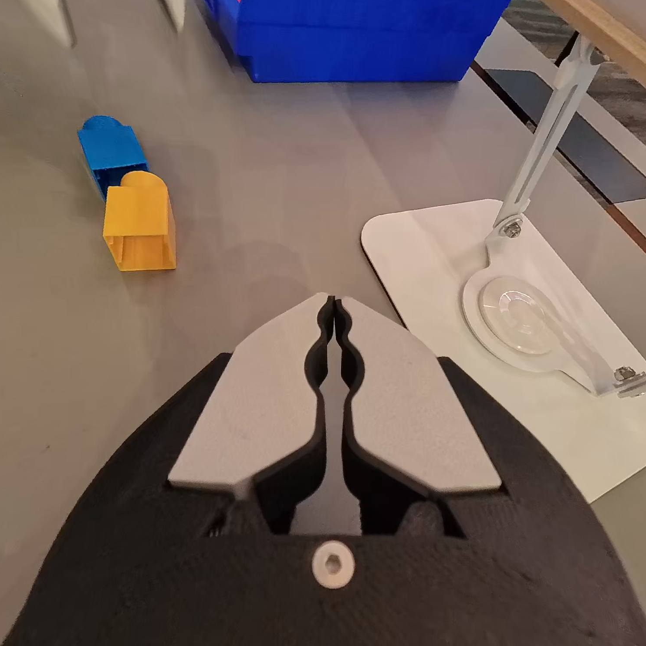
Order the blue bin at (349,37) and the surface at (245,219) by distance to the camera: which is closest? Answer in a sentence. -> Looking at the blue bin at (349,37) and the surface at (245,219), what sits nearer the lens is the surface at (245,219).
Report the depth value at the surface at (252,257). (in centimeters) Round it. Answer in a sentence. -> Along the camera's viewing axis, the surface at (252,257) is 24 cm out.
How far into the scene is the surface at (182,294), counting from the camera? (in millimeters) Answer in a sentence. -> The range from the camera to the surface at (182,294) is 214 mm.
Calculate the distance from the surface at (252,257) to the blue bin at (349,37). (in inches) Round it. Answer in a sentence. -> The straight-line distance between the surface at (252,257) and the blue bin at (349,37) is 10 in.
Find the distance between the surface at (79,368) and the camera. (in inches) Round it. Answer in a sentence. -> From the viewpoint of this photo, the surface at (79,368) is 7 in away.
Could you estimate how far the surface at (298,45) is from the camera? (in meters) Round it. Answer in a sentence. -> Measured from the camera, the surface at (298,45) is 0.32 m away.
